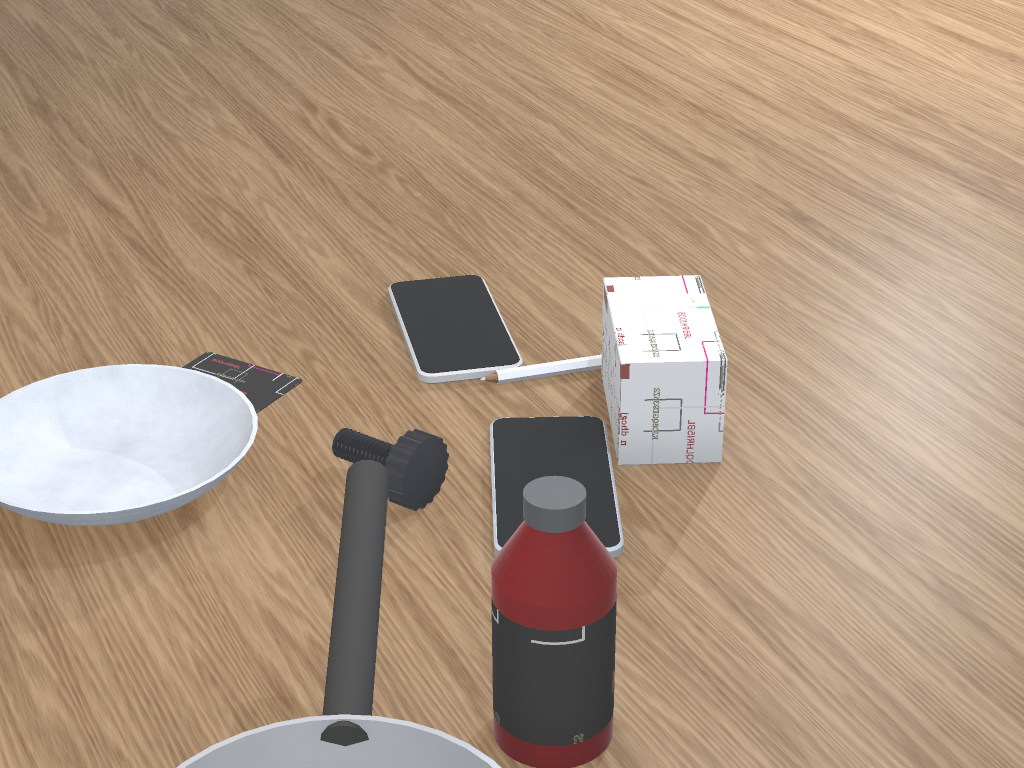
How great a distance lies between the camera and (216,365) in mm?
1252

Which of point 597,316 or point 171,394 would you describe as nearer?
point 171,394

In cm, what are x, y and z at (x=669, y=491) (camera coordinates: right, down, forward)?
(9.8, 6.7, 110.3)

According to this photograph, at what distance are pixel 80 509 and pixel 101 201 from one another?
502mm

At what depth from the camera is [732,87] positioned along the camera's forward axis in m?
1.76

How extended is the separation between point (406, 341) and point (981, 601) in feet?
1.52

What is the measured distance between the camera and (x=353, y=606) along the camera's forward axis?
32.22 inches

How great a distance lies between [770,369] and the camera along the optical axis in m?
1.24

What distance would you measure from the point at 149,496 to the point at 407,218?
1.508 ft

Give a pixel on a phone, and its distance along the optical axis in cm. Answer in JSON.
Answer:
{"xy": [452, 328], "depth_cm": 128.3}

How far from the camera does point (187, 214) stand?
149.1 centimetres

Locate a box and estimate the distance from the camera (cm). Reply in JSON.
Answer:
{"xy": [663, 370], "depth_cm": 109.8}

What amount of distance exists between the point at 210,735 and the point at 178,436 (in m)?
0.30

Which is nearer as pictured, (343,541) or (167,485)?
(343,541)

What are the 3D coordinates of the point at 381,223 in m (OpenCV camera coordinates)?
(-0.109, -0.134, 1.472)

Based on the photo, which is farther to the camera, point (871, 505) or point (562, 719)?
point (871, 505)

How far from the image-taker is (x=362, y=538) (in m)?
0.85

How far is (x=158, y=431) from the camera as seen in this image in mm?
1159

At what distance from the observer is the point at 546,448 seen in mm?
1134
